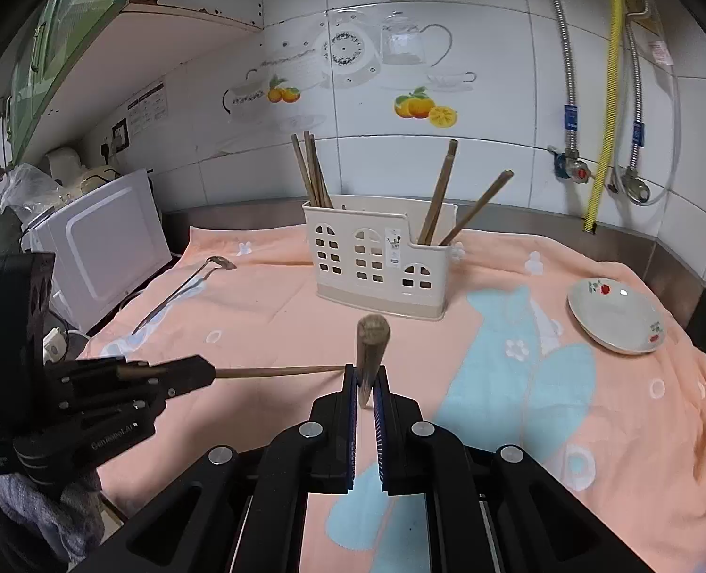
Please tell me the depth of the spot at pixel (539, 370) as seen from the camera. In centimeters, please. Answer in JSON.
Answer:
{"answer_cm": 27.9}
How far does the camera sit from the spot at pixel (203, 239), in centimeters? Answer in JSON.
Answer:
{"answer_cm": 59.8}
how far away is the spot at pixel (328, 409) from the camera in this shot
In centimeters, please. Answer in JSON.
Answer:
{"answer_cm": 8.9}
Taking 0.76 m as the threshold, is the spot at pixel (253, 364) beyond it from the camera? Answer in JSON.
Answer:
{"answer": false}
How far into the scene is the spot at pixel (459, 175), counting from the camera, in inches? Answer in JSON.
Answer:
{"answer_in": 17.0}
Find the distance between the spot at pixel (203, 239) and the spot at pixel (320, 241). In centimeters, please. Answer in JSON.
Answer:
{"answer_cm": 36.6}
